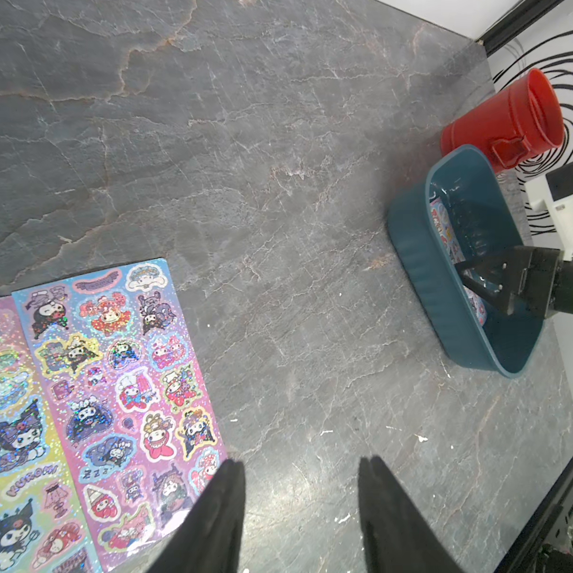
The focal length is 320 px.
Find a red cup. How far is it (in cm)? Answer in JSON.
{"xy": [515, 126], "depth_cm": 38.7}
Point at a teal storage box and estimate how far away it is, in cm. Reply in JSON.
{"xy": [493, 228], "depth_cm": 43.0}
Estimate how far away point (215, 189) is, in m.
0.27
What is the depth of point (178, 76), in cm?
26.6
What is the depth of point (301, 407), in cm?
28.3
